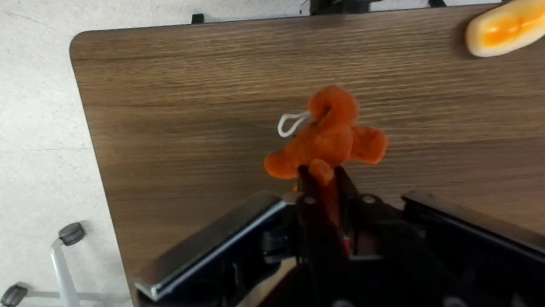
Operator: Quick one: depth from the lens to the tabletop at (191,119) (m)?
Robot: About 0.247 meters
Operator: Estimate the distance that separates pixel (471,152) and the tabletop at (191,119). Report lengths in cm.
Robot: About 23.3 centimeters
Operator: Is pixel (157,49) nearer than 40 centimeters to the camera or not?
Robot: Yes
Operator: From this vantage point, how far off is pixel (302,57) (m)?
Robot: About 0.232 meters
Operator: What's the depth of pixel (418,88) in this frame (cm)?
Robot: About 24.2 centimeters
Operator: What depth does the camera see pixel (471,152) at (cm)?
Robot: About 26.2 centimeters
